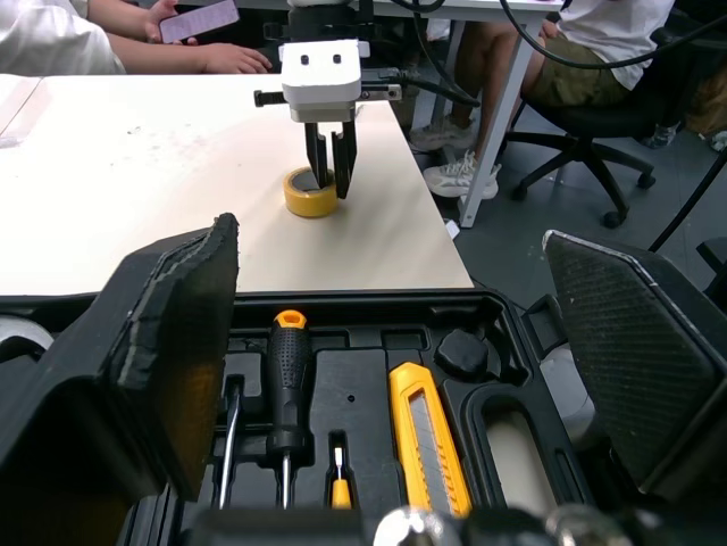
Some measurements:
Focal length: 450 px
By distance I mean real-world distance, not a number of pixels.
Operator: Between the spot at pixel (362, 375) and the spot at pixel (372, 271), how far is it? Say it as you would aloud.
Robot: Four inches
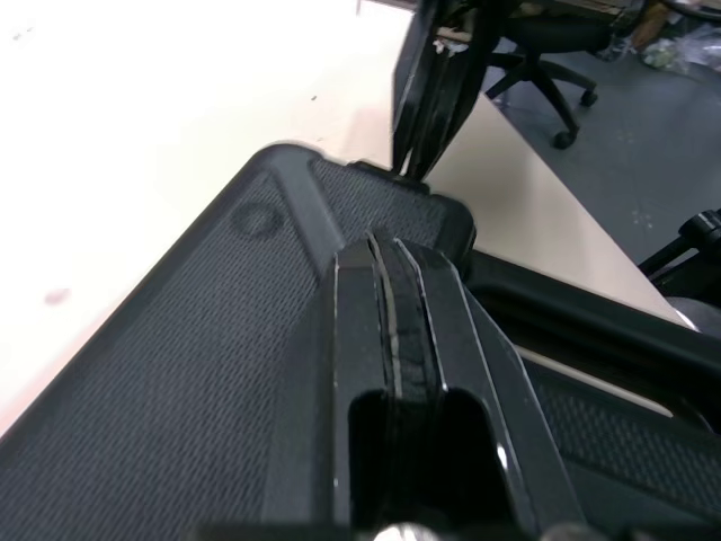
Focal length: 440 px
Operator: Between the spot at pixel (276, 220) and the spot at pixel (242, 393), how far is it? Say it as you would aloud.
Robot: Two inches
